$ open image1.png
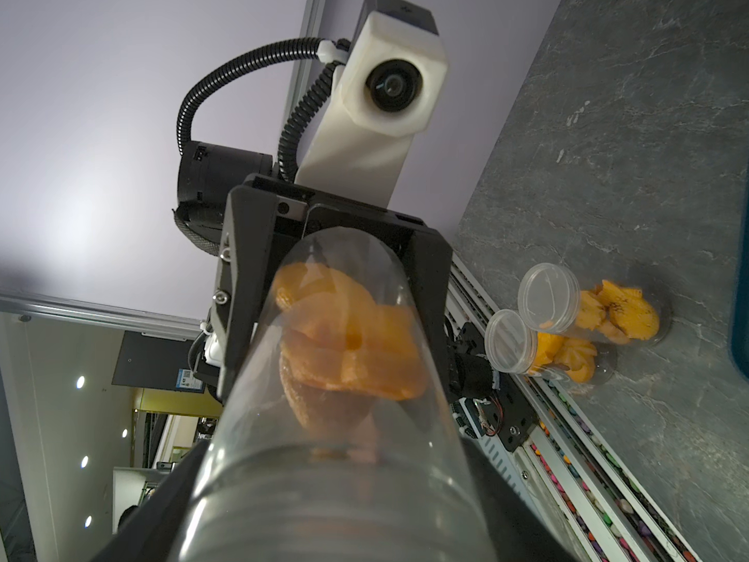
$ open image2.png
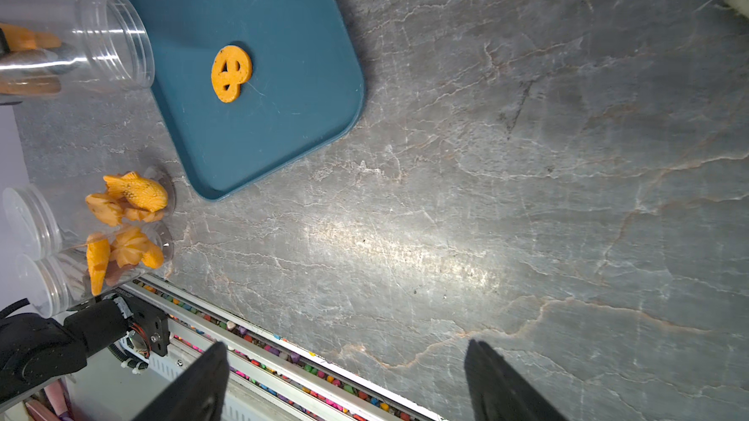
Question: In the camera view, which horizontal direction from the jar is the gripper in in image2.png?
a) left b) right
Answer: b) right

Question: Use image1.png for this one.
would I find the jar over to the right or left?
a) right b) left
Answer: a) right

